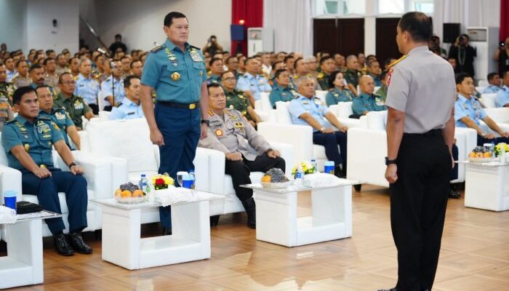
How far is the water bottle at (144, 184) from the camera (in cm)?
504.3
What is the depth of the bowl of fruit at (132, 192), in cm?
495.3
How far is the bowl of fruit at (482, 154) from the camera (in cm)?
681.6
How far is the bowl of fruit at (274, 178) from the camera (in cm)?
556.2
